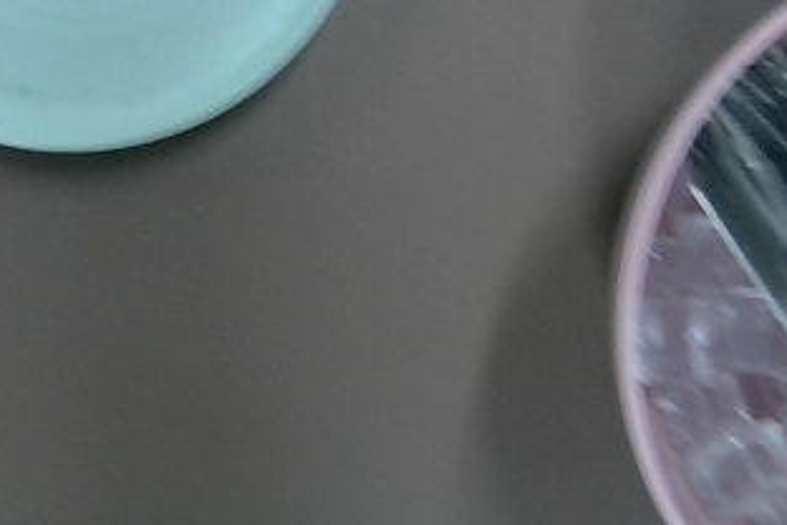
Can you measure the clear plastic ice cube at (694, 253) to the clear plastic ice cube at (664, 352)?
Approximately 3.0 cm.
